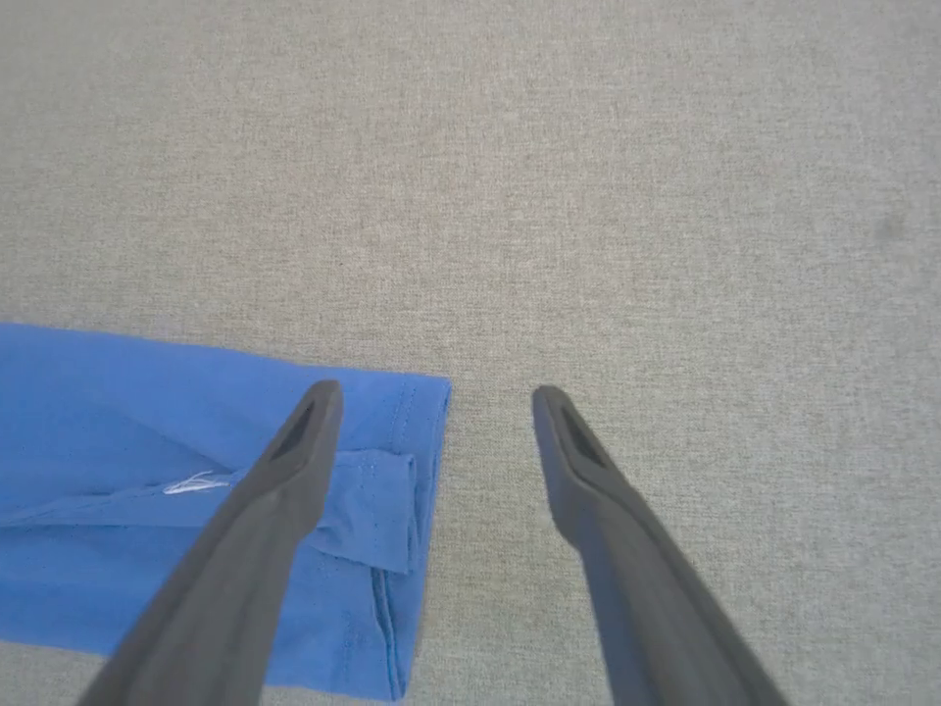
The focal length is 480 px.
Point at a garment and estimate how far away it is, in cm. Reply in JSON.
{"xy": [24, 454], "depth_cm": 20.2}
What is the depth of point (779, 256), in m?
0.191
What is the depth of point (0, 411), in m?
0.205
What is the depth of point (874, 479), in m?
0.171
